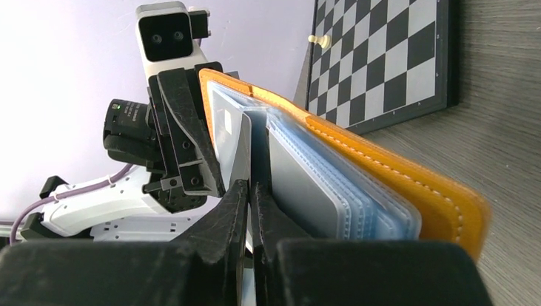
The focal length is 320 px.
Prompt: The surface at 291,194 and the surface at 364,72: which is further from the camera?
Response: the surface at 364,72

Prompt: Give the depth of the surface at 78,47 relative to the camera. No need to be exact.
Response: 66cm

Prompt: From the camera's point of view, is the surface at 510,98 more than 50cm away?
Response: no

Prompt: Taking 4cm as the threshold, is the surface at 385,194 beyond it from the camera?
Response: yes

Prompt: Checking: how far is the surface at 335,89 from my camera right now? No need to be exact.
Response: 47cm

